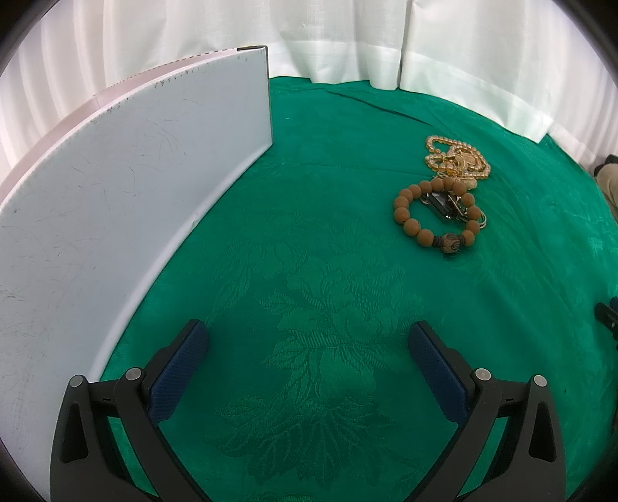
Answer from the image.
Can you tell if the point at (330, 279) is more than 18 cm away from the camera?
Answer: no
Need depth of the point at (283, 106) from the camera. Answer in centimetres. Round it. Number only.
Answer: 27
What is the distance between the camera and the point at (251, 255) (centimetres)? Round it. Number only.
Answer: 13
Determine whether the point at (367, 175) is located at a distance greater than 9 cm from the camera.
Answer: yes
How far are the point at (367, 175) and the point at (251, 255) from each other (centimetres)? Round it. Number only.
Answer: 11
